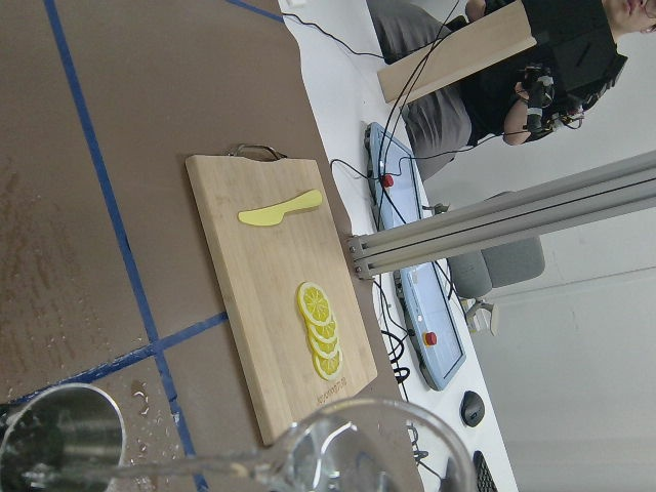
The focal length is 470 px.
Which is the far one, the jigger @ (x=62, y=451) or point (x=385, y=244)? I think point (x=385, y=244).
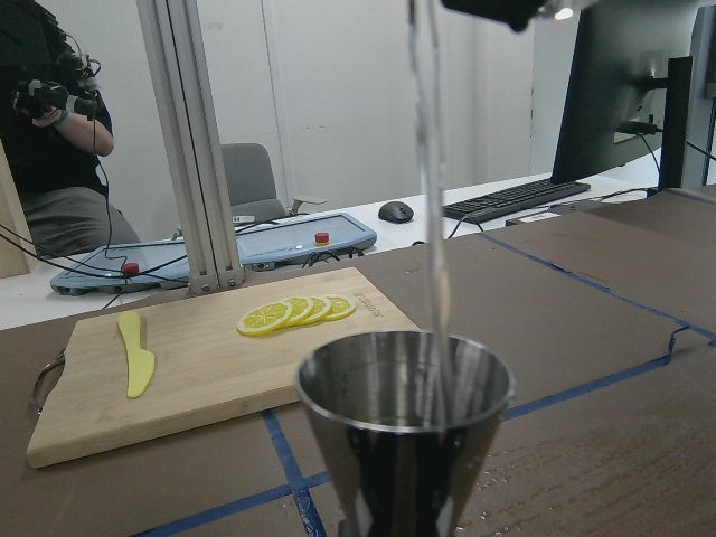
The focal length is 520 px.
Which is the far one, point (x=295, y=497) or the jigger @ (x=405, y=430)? I think point (x=295, y=497).
